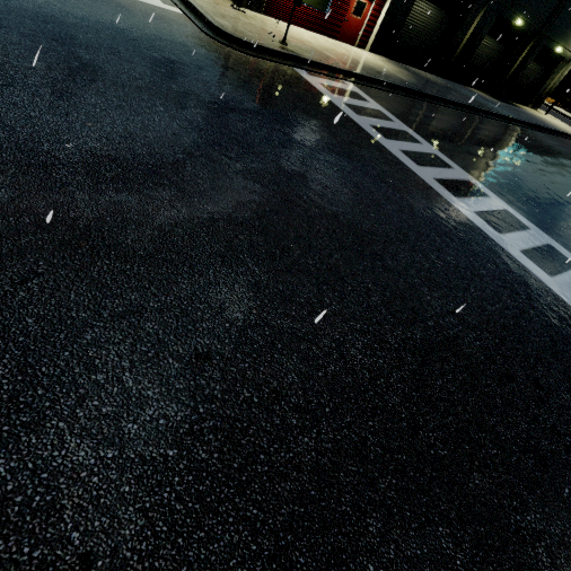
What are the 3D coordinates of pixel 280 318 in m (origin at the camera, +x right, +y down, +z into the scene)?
(-0.05, 0.36, 4.03)

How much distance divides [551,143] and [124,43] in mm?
25756

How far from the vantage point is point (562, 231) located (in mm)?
10053

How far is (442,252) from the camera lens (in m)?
6.53

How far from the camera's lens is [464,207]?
8597mm

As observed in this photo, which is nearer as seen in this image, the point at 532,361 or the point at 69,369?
the point at 69,369

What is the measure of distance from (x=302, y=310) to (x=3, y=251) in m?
2.99

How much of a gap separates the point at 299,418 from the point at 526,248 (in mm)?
7569

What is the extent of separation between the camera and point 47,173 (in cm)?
434

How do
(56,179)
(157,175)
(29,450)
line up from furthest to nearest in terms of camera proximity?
1. (157,175)
2. (56,179)
3. (29,450)

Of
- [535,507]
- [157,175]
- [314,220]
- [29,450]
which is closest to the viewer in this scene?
[29,450]

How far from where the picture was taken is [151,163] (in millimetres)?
5243

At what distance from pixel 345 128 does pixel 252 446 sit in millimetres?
8854

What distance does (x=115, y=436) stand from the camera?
8.86 ft

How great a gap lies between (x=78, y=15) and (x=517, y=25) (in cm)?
2919

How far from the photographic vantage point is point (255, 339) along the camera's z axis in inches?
147

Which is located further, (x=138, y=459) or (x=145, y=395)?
(x=145, y=395)

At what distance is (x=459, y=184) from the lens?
31.9ft

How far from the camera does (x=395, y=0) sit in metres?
18.3

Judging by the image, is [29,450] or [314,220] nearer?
[29,450]

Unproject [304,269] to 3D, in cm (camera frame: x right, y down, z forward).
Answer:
(25, -22, 478)

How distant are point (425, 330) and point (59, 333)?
13.5ft

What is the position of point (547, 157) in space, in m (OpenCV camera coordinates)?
(13.86, -6.77, 18.33)
